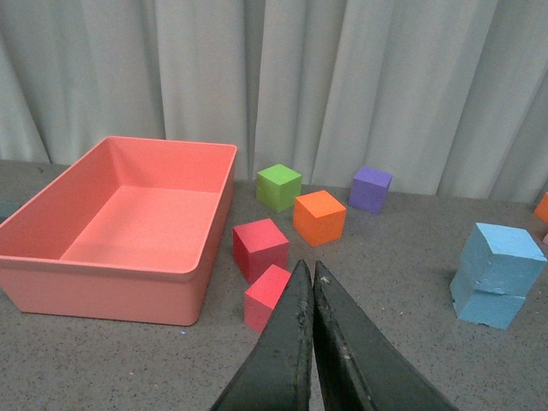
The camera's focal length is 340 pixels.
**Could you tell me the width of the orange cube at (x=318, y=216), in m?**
Looks like 0.092 m.

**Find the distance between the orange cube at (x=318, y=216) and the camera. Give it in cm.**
Roughly 52.2 cm from the viewpoint.

